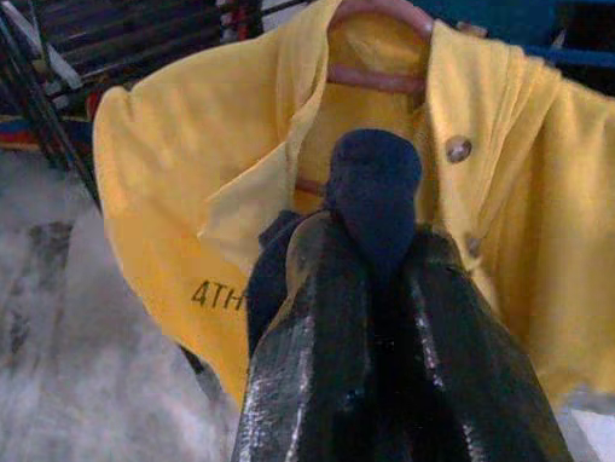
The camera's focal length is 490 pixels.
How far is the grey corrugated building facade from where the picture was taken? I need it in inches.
not in this picture
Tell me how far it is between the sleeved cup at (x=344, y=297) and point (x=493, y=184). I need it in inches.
no sleeved cup visible
Order point (x=180, y=416) and point (x=382, y=192) by distance to the camera: which is closest?
point (x=382, y=192)
Has point (x=435, y=23) got more than 3.8 inches of space between it and the camera? (Y/N)
Y
